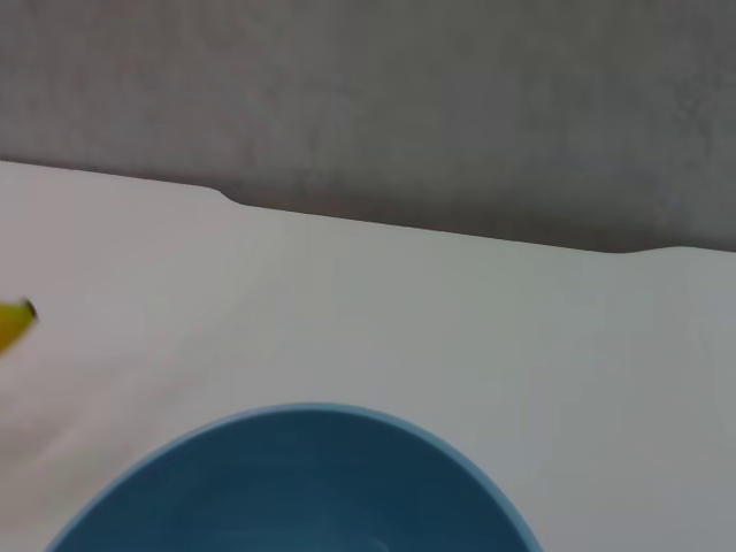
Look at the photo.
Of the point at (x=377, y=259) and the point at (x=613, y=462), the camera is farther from the point at (x=377, y=259).
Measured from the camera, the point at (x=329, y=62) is 55 centimeters away.
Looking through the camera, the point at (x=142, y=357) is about 43 centimeters away.
